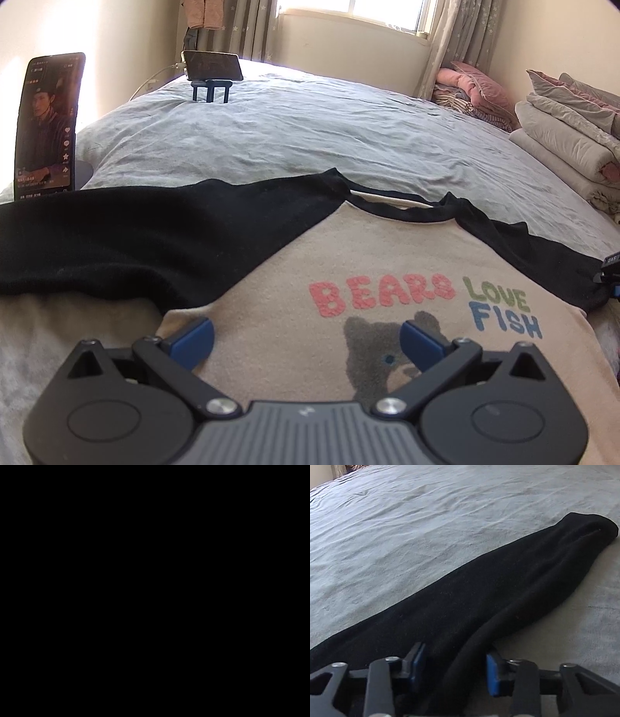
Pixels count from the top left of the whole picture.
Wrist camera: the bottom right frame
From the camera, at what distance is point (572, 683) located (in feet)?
0.245

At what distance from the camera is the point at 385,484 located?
67.2 cm

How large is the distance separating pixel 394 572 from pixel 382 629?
0.108 metres

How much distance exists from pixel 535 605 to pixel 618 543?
0.179 metres

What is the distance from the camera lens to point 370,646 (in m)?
0.153

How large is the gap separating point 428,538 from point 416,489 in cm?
29.6

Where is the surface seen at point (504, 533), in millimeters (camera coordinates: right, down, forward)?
(50, -71, 298)

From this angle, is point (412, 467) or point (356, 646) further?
point (412, 467)

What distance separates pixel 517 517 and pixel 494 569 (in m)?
0.155

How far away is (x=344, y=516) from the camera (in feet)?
1.564

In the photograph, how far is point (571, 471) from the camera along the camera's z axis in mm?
550

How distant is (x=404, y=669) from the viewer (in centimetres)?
9.7

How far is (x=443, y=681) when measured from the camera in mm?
124

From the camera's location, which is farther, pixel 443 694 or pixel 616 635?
pixel 616 635

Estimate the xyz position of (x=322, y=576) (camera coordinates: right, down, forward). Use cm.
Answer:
(-18.0, -1.8, 27.4)

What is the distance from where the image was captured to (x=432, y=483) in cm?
57.7

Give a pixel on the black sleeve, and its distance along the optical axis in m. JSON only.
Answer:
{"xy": [483, 598], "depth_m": 0.175}

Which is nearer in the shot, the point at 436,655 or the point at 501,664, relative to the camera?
the point at 501,664
